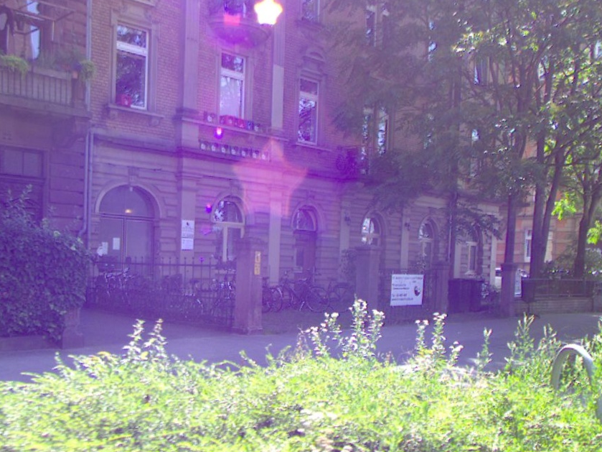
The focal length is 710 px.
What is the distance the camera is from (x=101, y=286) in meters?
16.4

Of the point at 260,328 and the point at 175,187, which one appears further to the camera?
the point at 175,187

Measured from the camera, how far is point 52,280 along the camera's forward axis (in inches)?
393

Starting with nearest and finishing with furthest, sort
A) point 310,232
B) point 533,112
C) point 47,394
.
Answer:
point 47,394, point 533,112, point 310,232

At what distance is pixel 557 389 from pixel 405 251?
22962 millimetres

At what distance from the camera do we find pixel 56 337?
395 inches

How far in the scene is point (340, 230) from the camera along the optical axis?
2499cm

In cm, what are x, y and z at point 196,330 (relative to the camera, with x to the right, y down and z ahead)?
(-194, 187, 1313)

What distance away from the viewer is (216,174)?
809 inches

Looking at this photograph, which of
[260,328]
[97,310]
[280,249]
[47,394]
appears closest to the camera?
[47,394]

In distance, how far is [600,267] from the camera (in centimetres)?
2642

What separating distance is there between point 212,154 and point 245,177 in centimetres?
147

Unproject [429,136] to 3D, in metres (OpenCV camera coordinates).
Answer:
(3.20, -2.17, 19.09)

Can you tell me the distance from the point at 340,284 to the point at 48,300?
1147 cm

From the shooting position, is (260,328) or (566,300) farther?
(566,300)

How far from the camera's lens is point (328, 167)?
81.1 feet

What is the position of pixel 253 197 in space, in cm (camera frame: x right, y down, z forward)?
(-146, -81, 2157)

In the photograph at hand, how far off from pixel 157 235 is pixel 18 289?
9692 mm

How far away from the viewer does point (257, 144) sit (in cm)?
2192

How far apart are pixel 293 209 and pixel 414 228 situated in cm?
693

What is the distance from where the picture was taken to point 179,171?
1945cm

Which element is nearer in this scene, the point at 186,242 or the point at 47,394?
the point at 47,394

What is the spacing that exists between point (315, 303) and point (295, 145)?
4937 mm
